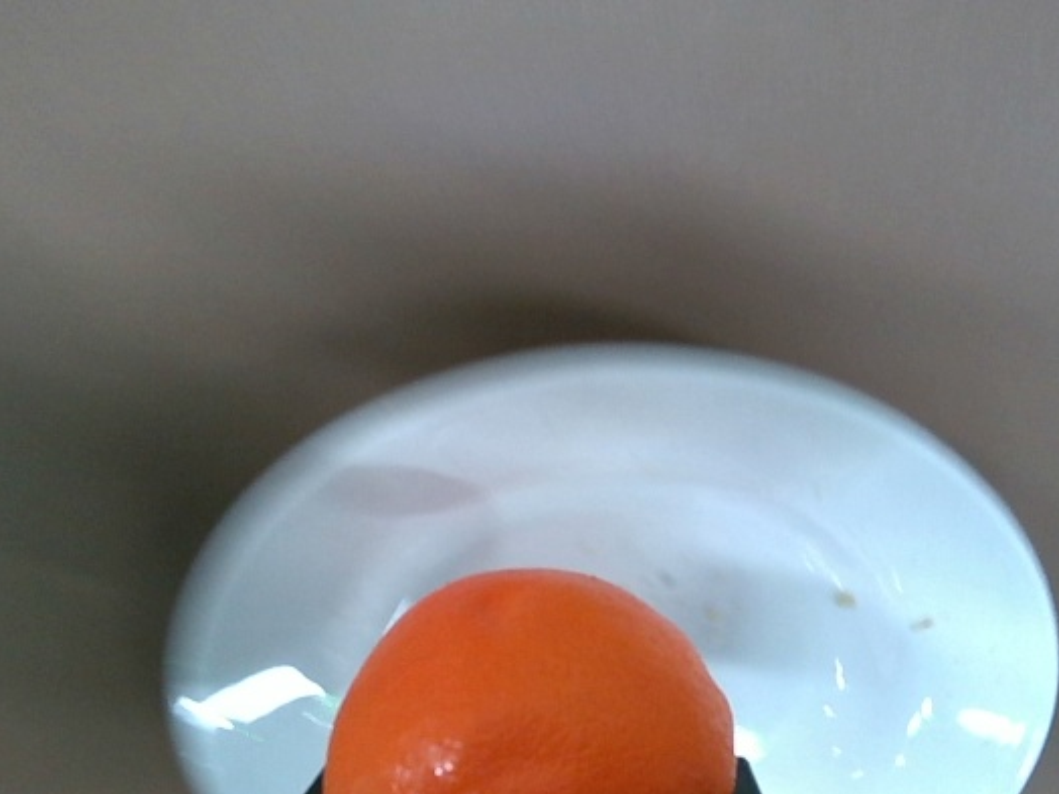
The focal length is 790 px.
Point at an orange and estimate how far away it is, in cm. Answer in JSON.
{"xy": [532, 768], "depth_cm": 11.4}
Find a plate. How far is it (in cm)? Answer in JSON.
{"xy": [855, 586], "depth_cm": 21.9}
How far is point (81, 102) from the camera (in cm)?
15.7
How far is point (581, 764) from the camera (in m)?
0.115
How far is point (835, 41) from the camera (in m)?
0.156
